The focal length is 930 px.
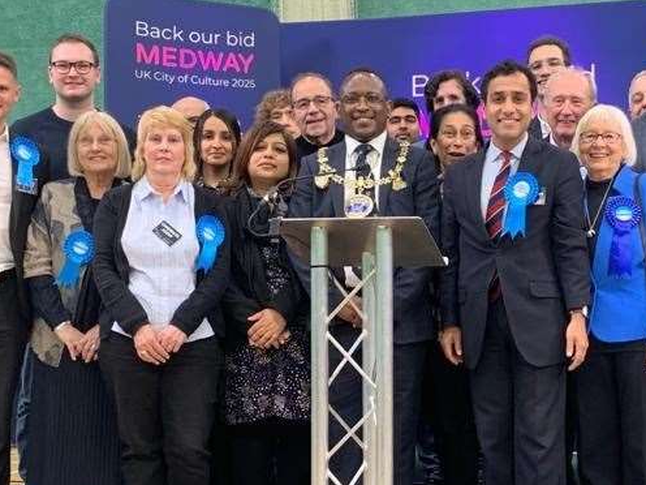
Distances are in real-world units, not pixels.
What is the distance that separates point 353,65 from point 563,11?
121 cm

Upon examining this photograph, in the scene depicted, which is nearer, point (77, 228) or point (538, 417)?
point (538, 417)

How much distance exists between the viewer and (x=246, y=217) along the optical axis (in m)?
3.05

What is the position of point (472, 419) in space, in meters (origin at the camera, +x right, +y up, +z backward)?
(0.51, -0.61, -3.13)

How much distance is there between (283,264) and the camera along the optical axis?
3013mm

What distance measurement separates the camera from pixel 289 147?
10.4 feet

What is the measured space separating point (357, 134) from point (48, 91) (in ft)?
21.4

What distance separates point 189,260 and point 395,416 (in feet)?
2.57

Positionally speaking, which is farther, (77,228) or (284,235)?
(77,228)

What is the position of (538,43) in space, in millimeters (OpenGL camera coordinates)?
(921, 846, -3940)

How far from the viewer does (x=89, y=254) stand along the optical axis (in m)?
2.98

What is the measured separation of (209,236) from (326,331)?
2.28ft

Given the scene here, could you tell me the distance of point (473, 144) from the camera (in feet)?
10.4

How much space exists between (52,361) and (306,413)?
2.78 feet

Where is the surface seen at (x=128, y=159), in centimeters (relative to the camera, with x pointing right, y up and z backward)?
(-64, 27, -317)

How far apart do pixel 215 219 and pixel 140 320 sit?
0.39m

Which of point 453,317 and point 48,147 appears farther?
point 48,147

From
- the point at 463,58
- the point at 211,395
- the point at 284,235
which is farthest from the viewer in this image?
the point at 463,58

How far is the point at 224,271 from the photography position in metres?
2.90

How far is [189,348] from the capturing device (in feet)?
9.33

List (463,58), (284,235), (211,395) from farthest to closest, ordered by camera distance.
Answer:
1. (463,58)
2. (211,395)
3. (284,235)

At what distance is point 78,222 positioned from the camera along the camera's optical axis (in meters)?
3.05

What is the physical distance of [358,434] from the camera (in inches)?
110
